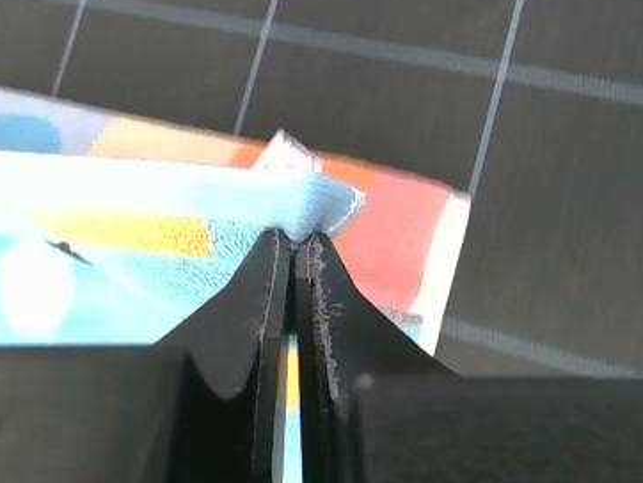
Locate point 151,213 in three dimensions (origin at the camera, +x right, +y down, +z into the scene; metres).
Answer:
(-0.037, -0.006, 0.150)

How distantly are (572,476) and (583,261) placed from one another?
0.839 ft

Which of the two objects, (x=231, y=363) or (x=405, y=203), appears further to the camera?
(x=405, y=203)

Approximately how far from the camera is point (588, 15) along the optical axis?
277mm

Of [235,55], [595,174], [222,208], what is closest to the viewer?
[222,208]

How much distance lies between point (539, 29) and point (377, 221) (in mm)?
105

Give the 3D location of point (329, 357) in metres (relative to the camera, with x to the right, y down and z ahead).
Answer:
(0.001, 0.014, 0.085)

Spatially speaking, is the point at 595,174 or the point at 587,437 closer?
the point at 587,437

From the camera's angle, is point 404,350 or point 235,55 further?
point 235,55

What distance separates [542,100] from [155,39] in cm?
18.3

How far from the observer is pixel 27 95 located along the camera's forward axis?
0.347m

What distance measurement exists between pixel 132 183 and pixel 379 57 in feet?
0.594

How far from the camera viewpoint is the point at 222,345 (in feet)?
0.288

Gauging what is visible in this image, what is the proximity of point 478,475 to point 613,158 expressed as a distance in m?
0.265

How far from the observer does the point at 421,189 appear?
0.937 feet

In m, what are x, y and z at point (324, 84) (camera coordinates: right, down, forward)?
(0.001, -0.070, 0.305)

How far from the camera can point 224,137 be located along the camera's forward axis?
0.315 metres

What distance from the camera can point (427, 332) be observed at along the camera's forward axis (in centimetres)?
27.9

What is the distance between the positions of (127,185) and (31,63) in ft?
0.806

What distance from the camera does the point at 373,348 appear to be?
88 mm

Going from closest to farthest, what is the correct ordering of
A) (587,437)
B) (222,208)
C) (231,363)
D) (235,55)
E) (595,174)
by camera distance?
(587,437)
(231,363)
(222,208)
(595,174)
(235,55)

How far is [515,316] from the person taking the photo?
27.8cm

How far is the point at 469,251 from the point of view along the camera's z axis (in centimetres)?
28.4
